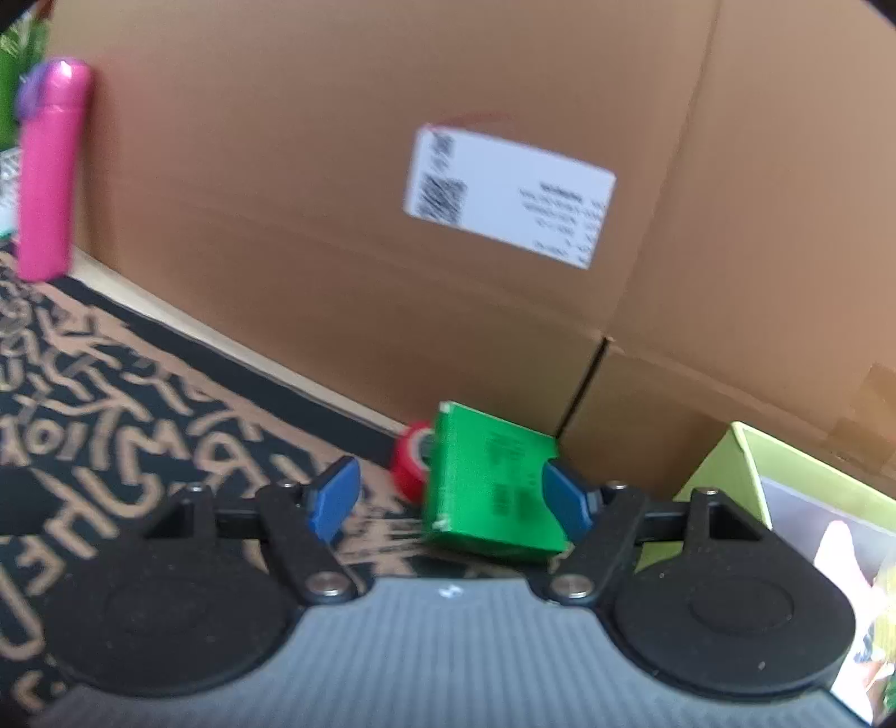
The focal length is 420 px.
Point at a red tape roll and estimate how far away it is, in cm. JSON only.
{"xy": [409, 469], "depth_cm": 18.3}
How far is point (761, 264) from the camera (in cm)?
12.8
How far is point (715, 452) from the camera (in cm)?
14.3
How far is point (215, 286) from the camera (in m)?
0.23
